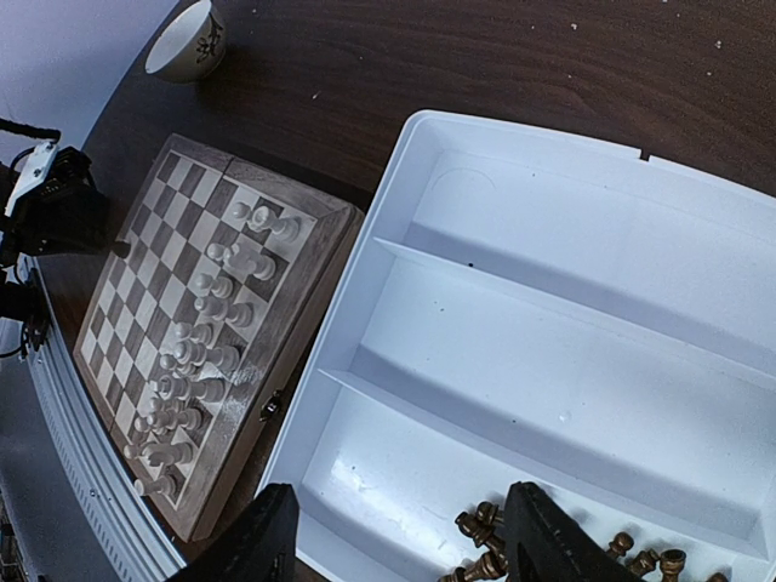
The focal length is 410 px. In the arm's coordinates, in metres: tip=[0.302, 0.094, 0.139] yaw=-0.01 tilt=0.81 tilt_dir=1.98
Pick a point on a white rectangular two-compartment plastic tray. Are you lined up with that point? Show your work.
White rectangular two-compartment plastic tray: at (551, 318)
Where the gripper would land if lowered straight down: (488, 458)
Error right in the picture ≈ 0.035 m
Error up in the picture ≈ 0.071 m
Picture right, in the arm's axes = (cos(yaw), sin(yaw)) = (cos(-0.01), sin(-0.01)) = (1.000, -0.010)
Picture up, in the arm's axes = (-sin(yaw), cos(yaw)) = (0.010, 1.000)
Move = error right × picture right + error up × picture up = 0.035 × (1.000, -0.010) + 0.071 × (0.010, 1.000) = (0.036, 0.071) m
New position = tip + move = (0.302, 0.094) + (0.036, 0.071) = (0.338, 0.165) m
Distance to move = √(0.036² + 0.071²) = 0.080 m
Lined up (within 0.02 m)? 0.080 ≥ 0.02, so no
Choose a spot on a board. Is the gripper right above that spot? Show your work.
Board: at (147, 291)
Where the gripper would land if lowered straight down: (488, 458)
Error right in the picture ≈ -0.291 m
Error up in the picture ≈ 0.124 m
Picture right, in the arm's axes = (cos(yaw), sin(yaw)) = (cos(-0.01), sin(-0.01)) = (1.000, -0.010)
Picture up, in the arm's axes = (-sin(yaw), cos(yaw)) = (0.010, 1.000)
Move = error right × picture right + error up × picture up = -0.291 × (1.000, -0.010) + 0.124 × (0.010, 1.000) = (-0.290, 0.127) m
New position = tip + move = (0.302, 0.094) + (-0.290, 0.127) = (0.012, 0.221) m
Distance to move = √((-0.290)² + 0.127²) = 0.317 m
Lined up (within 0.02 m)? 0.317 ≥ 0.02, so no
